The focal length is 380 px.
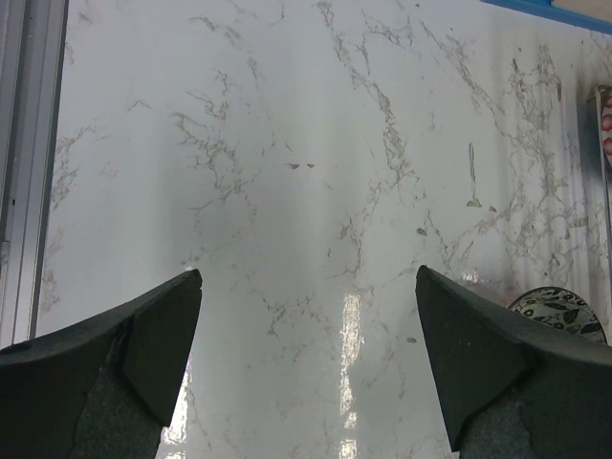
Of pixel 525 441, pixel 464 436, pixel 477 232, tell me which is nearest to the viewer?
pixel 525 441

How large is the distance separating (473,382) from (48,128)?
0.304 m

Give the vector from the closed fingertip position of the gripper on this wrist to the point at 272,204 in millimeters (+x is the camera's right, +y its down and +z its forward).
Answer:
(-30, -40, 150)

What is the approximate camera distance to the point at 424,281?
13.9 cm

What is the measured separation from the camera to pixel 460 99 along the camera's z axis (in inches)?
13.86

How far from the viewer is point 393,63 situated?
336mm

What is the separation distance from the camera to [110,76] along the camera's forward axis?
27.5 centimetres

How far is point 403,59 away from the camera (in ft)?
1.112

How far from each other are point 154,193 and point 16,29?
0.510ft

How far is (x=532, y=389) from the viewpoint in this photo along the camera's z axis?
0.071 metres

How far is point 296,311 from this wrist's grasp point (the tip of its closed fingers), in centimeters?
15.6

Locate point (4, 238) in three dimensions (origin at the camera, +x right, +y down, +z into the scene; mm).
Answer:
(-213, 5, 257)

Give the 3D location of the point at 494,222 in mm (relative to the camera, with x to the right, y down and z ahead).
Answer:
(173, -8, 352)

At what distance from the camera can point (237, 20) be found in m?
0.302

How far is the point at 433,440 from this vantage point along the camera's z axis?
1.050ft

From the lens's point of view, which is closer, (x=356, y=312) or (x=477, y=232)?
(x=356, y=312)

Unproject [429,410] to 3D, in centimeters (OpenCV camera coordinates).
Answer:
(10.2, 15.5, 32.1)

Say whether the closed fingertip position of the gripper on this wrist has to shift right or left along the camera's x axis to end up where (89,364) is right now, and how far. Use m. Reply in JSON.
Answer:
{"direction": "left", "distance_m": 0.044}

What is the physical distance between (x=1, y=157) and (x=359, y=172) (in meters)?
0.267

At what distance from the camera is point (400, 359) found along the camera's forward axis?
12.50 inches

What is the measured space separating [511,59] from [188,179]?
333 millimetres

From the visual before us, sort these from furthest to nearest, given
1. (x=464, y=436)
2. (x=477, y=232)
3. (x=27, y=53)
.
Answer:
(x=477, y=232)
(x=27, y=53)
(x=464, y=436)

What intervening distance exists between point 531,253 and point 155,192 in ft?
1.124

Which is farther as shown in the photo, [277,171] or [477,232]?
[477,232]

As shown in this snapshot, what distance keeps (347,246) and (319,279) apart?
0.119ft

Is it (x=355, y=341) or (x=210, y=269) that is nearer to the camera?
(x=210, y=269)

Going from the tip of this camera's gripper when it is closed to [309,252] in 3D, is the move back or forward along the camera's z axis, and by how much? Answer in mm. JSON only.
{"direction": "forward", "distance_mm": 155}
